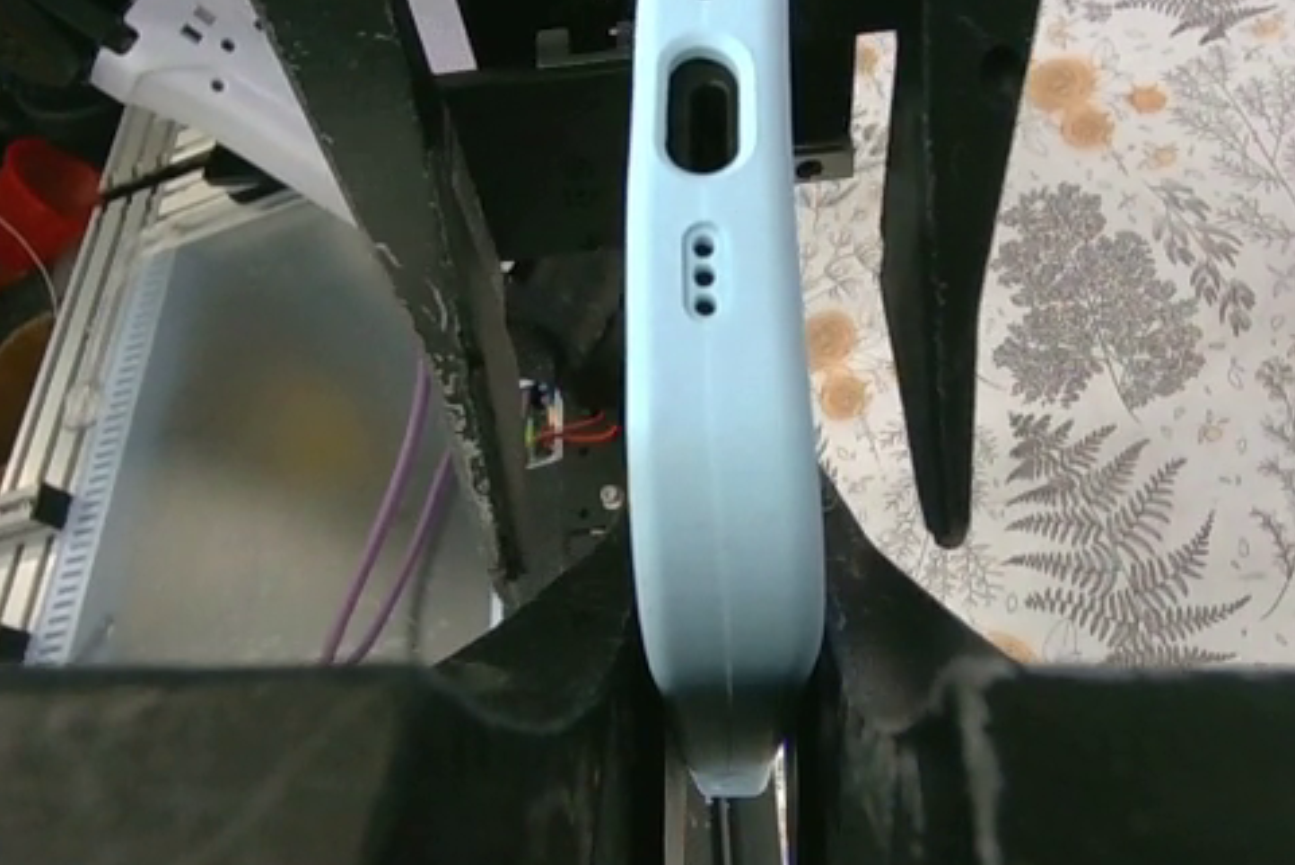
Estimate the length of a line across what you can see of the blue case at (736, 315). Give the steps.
Physical size ≈ 1.1 cm
Endpoints: (628, 322), (803, 312)
Apparent size = sqrt((803 - 628)^2 + (322 - 312)^2) = 175 px
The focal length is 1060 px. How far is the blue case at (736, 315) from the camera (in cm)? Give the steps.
Depth = focal length * physical size / apparent size = 1060 * 1.1 / 175 = 6.7 cm
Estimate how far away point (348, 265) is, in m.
0.809
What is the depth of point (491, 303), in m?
0.192
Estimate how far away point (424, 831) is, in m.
0.036
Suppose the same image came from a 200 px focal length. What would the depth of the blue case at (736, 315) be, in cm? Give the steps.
Depth = focal length * physical size / apparent size = 200 * 1.1 / 175 = 1.3 cm
